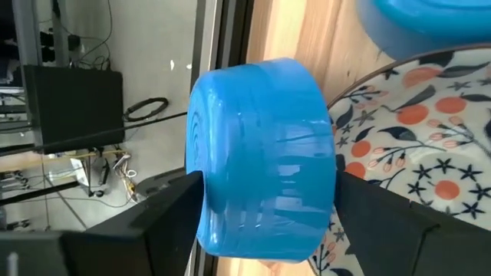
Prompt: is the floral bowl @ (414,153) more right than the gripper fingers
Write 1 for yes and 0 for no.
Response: 1

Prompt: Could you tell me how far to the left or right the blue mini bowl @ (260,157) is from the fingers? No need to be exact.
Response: left 5 millimeters

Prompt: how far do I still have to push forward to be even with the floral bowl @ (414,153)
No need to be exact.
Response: around 17 millimeters

